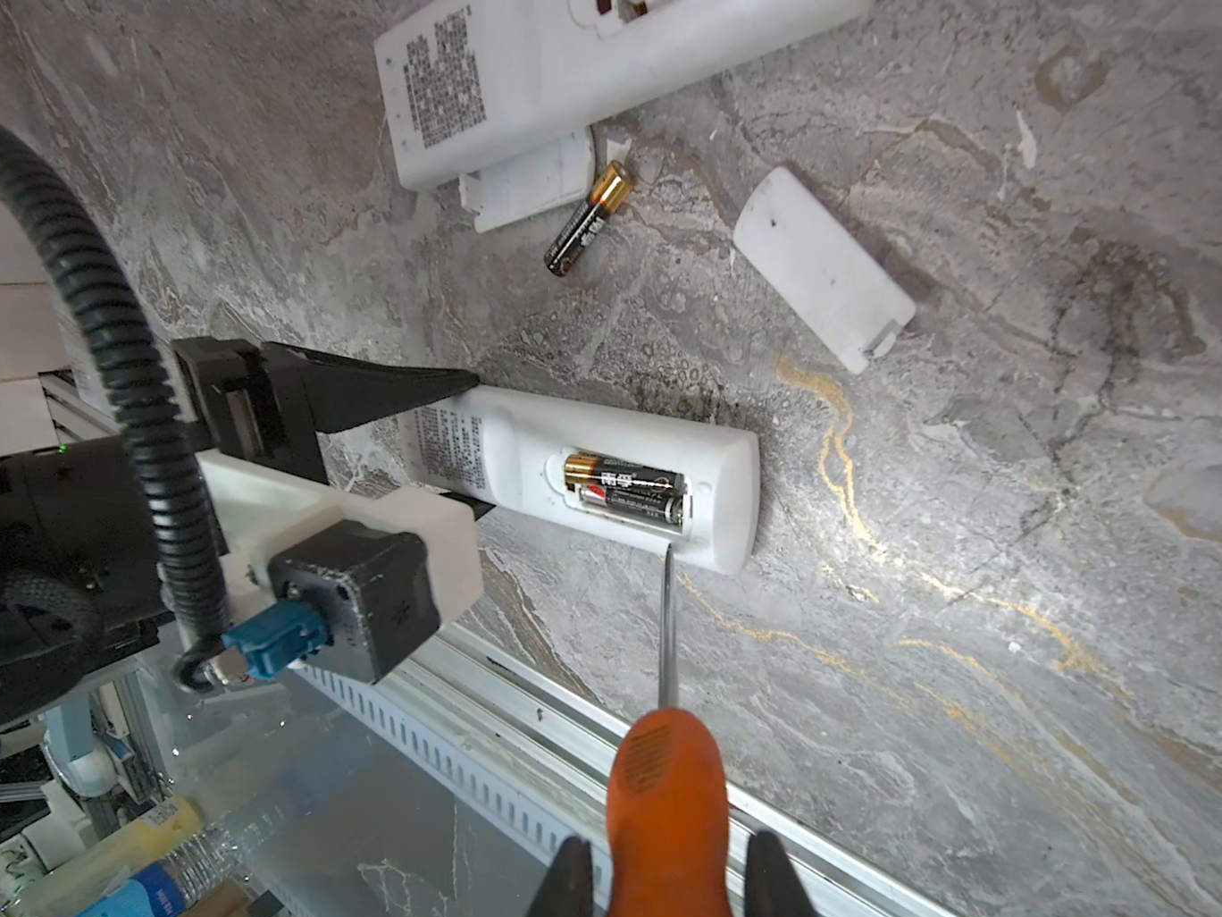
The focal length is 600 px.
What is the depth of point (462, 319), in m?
0.267
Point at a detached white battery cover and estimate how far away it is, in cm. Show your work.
Position in the image: (810, 258)
Endpoints: (750, 195), (890, 346)
Apparent size = √((890 − 750)² + (346 − 195)²) = 206 px
Actual size ≈ 6.1 cm
Depth = focal length × actual size ÷ apparent size = 600 × 6.1 ÷ 206 = 17.8 cm
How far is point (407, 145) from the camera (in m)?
0.227
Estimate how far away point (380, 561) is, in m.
0.149
